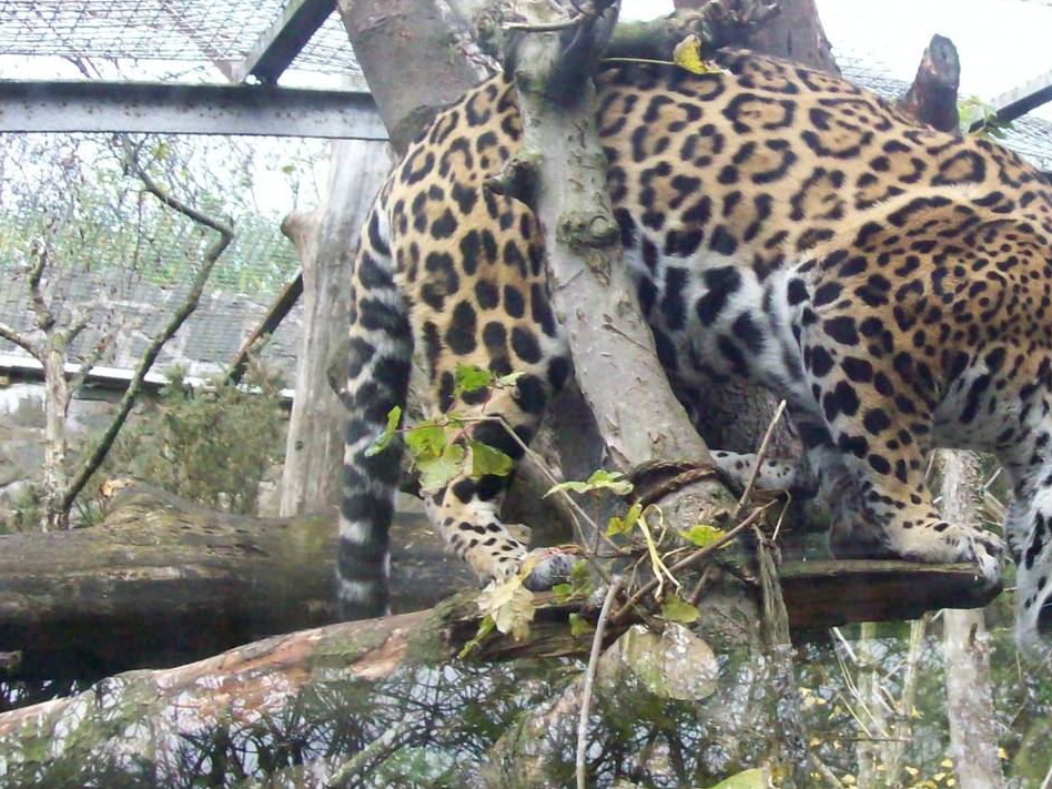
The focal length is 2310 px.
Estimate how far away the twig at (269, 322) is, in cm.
480.0
